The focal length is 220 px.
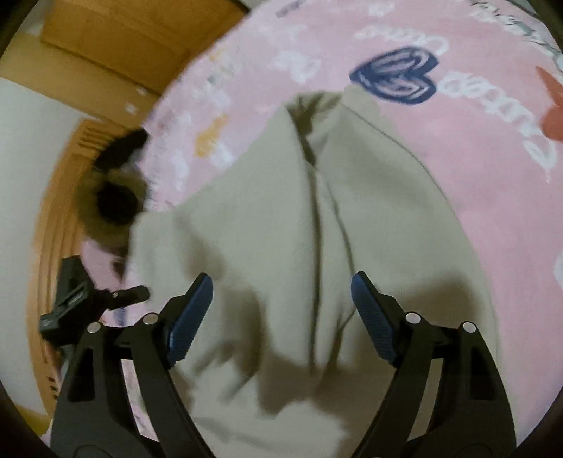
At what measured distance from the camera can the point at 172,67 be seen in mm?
1235

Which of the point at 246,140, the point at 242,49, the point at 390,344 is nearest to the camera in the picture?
the point at 390,344

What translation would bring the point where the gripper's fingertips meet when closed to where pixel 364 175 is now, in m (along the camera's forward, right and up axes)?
(0.040, 0.067, 0.073)

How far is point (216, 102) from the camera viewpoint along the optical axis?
0.457 m

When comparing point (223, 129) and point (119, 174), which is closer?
point (223, 129)

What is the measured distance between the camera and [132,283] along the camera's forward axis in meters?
0.505

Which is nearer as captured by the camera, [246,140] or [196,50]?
[246,140]

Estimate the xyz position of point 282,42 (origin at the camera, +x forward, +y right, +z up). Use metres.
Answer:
(0.365, -0.001, 0.391)

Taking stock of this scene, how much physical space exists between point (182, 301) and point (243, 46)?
726mm

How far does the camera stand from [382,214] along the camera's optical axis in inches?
6.14

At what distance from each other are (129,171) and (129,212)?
254mm

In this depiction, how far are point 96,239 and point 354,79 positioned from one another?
733 millimetres

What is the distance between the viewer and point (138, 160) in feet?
2.833

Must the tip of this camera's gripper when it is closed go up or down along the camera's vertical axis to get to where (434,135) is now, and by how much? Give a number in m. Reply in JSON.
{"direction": "up", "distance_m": 0.105}

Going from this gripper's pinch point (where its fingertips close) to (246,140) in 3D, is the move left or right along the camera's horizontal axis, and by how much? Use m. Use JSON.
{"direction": "left", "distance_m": 0.056}

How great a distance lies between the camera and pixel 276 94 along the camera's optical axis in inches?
11.97

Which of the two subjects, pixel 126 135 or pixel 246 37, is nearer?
pixel 246 37

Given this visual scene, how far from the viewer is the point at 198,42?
3.634ft

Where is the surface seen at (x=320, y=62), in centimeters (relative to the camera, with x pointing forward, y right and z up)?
(26.8, 5.7, 24.1)

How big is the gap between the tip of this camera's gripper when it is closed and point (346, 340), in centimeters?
7.7

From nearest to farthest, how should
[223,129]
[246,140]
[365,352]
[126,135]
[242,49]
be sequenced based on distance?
1. [365,352]
2. [246,140]
3. [223,129]
4. [242,49]
5. [126,135]

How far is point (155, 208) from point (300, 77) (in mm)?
471

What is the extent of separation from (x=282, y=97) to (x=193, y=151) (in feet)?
0.845

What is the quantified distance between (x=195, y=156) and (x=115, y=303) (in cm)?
35.6

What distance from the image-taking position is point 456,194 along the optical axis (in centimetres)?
11.9

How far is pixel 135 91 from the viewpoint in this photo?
1284 millimetres

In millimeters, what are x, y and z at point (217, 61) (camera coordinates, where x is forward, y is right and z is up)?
(620, -241, 578)
